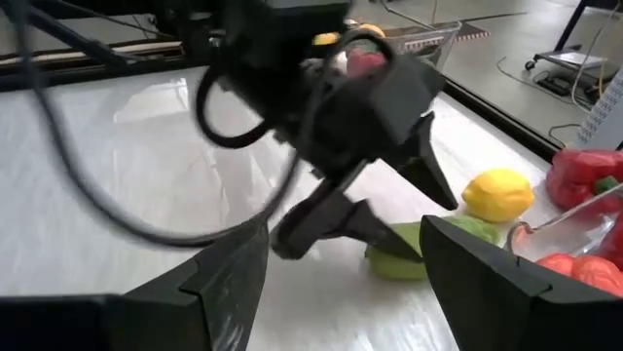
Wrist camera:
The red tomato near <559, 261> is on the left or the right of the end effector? right
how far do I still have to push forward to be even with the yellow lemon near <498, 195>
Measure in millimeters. 187 mm
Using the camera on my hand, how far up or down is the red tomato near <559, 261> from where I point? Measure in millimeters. down 80 mm
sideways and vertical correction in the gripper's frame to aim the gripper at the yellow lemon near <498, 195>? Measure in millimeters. right 171 mm and down 68 mm
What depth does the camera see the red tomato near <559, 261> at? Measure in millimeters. 225 mm
